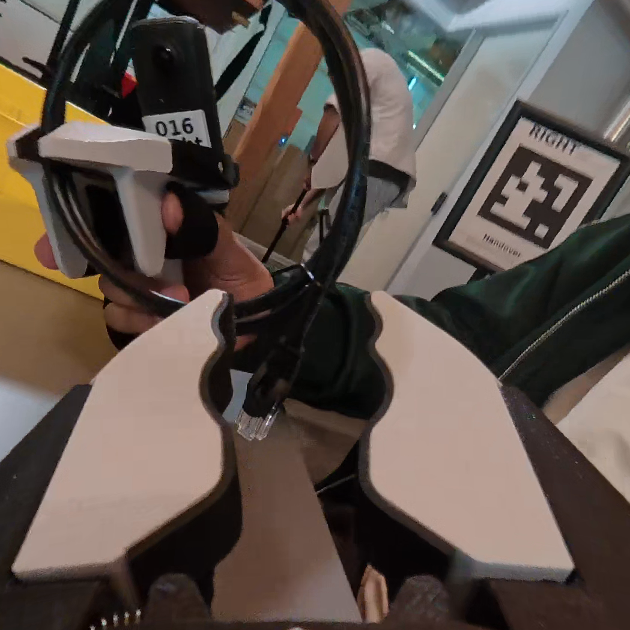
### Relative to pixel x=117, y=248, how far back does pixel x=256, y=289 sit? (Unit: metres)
Around 0.039 m

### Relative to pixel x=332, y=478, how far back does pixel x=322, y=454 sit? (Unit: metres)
Around 0.103 m

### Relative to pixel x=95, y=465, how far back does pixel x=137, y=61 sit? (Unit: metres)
Around 0.208 m

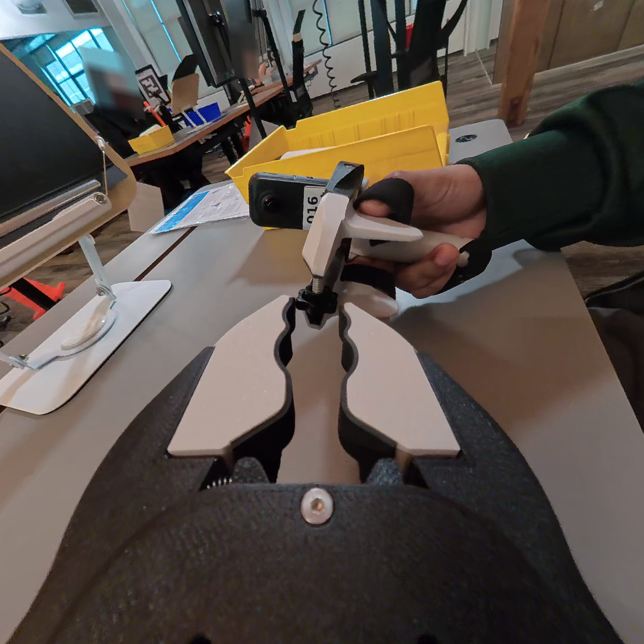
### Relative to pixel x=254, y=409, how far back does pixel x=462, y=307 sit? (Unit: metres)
Around 0.165 m

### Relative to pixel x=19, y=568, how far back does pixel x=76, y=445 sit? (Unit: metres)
Around 0.063 m

